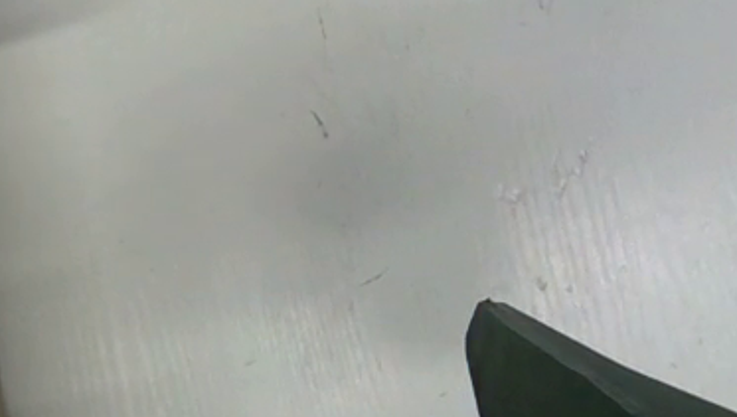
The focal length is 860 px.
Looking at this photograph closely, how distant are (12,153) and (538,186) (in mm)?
231

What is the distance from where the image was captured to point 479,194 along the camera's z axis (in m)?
0.357

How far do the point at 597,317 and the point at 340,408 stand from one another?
0.110m

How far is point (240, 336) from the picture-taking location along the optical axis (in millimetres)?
363

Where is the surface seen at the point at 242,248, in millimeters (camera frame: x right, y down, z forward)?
(-55, 17, 363)

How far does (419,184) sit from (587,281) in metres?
0.076

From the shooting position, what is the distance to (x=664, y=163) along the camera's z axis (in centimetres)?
35.2

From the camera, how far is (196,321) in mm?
364

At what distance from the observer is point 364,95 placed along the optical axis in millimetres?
360

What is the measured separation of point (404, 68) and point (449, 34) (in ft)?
0.074

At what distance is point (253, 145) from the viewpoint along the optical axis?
0.363 metres

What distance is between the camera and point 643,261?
352mm

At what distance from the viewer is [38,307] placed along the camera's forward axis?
36.8cm

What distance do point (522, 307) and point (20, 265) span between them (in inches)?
8.70

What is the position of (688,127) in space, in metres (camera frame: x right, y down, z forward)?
(0.122, -0.031, 0.352)

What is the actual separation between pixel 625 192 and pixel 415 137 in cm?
8.4

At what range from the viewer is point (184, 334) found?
36.5 centimetres

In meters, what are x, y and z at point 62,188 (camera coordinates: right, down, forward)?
(-0.139, -0.009, 0.368)
